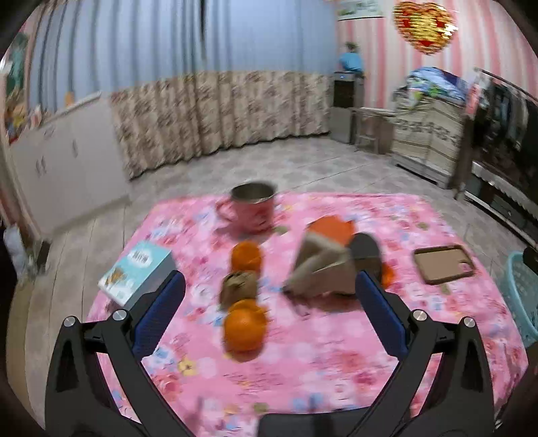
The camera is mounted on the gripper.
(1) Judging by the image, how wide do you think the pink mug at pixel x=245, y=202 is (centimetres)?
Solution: 9.9 centimetres
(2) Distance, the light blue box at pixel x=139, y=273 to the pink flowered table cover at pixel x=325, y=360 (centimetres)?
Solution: 24.8 centimetres
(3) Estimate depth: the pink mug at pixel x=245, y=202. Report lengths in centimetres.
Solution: 32.1 centimetres
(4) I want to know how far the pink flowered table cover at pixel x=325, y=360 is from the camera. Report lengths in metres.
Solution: 0.176 metres
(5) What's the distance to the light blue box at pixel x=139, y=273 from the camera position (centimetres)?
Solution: 22.5 centimetres
